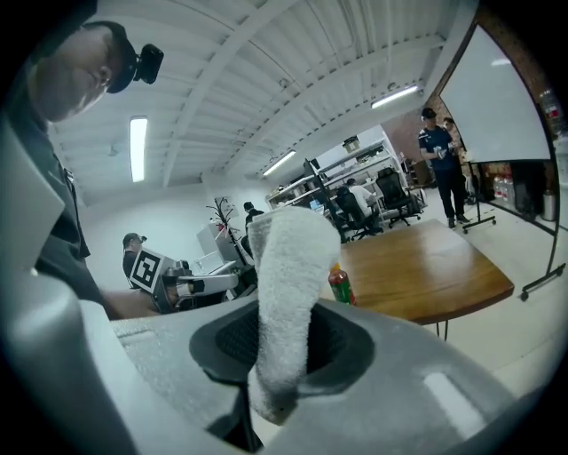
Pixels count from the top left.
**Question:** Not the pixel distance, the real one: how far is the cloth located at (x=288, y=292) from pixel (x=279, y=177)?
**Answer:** It comes to 4.94 m.

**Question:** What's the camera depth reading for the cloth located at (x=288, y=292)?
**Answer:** That's 0.07 m.

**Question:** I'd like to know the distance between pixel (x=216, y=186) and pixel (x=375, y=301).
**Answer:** Best guess: 3.71 m.

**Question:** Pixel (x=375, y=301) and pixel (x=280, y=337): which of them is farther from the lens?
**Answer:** Pixel (x=375, y=301) is further.

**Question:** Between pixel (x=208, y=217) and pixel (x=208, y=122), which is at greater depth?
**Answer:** Pixel (x=208, y=217), it's more distant.

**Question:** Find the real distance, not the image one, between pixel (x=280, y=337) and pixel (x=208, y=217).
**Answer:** ~3.26 m

